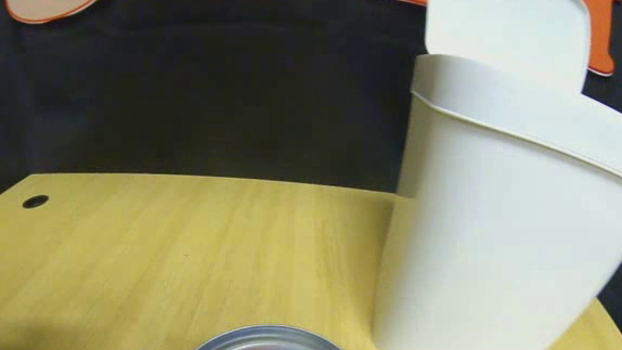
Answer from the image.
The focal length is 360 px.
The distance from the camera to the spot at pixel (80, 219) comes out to 453 mm.
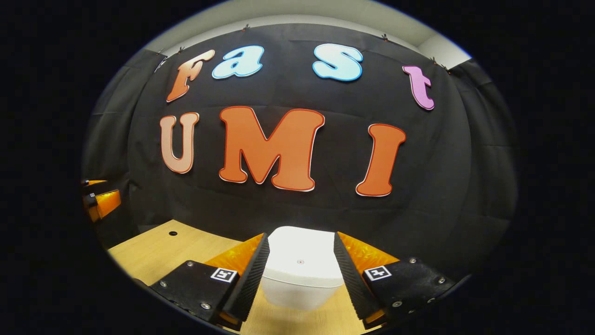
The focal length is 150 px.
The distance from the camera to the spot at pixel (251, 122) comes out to 439 mm.
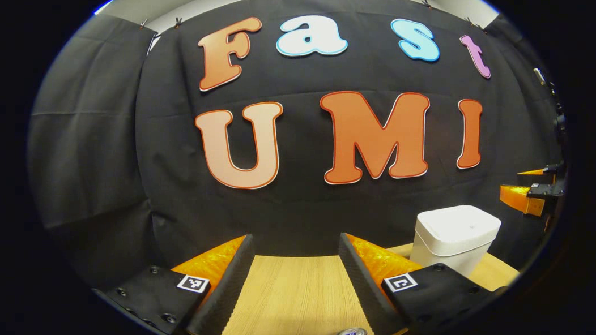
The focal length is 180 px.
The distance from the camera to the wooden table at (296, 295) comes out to 370 mm.
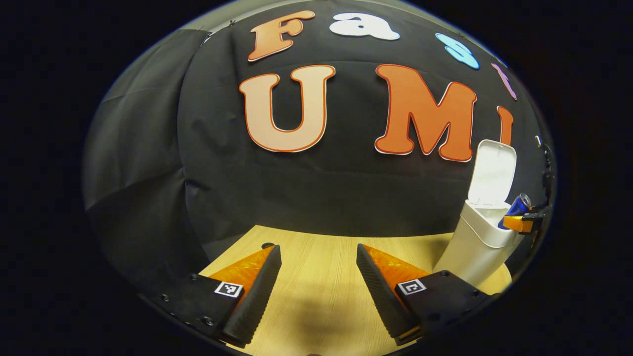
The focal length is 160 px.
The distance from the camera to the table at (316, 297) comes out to 299 mm.
